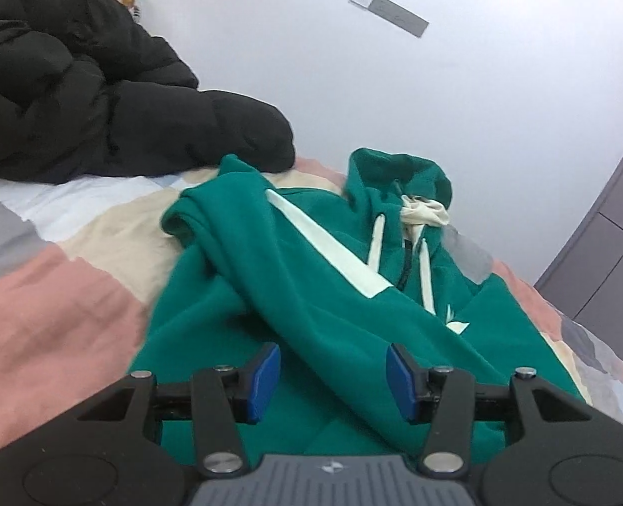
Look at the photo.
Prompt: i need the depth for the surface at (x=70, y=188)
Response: 34.4 cm

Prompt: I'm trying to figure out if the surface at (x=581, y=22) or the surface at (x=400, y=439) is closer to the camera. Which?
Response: The surface at (x=400, y=439)

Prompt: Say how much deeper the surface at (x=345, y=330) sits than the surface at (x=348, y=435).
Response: 5.9 cm

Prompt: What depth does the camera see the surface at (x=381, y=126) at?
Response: 158.2 cm

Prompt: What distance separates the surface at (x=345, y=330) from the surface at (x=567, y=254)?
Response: 191.1 cm

